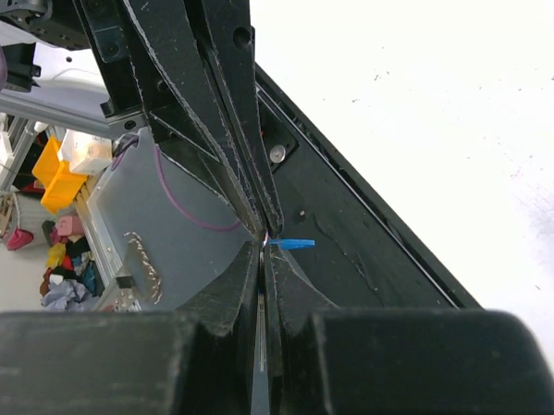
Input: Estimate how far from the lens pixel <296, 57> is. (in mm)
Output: 593 mm.
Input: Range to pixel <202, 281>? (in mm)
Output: 673 mm.
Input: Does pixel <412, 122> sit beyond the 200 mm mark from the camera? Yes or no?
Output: Yes.
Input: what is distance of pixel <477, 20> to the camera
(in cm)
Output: 43.8 cm.
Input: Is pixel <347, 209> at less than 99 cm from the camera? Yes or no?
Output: Yes.
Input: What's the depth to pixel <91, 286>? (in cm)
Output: 238.7 cm.
